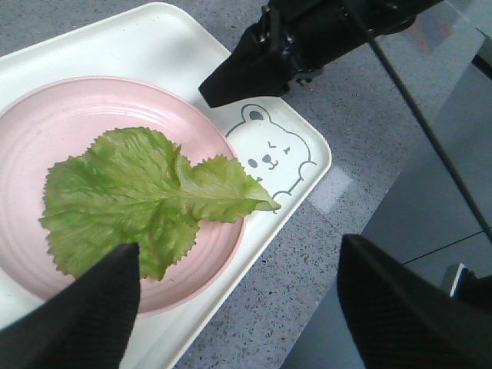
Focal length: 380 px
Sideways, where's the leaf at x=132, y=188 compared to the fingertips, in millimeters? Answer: left by 76 mm
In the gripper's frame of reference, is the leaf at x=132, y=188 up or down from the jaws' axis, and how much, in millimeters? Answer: down by 48 mm
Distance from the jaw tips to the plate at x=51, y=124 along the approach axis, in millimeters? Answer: 205 mm
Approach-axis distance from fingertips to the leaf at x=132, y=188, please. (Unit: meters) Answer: 0.161 m
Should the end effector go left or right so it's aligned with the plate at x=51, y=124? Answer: left
